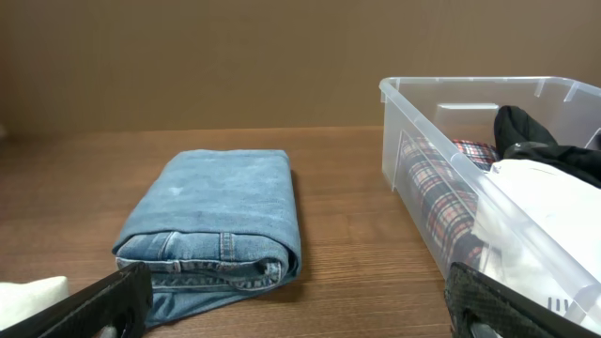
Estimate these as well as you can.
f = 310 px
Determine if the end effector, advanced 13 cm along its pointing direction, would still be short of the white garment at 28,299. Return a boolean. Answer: false
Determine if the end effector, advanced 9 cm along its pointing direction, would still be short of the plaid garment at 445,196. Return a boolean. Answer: true
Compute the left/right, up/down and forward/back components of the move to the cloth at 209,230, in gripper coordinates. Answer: 8.4 cm left, then 10.2 cm down, then 15.7 cm forward
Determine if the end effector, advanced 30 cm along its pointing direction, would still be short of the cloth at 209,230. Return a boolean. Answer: false
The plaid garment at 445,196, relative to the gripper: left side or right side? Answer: right
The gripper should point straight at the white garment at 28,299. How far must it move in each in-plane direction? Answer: 19.3 cm left, then 10.4 cm down
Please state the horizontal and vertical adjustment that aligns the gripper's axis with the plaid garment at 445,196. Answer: 12.8 cm right, then 6.8 cm down
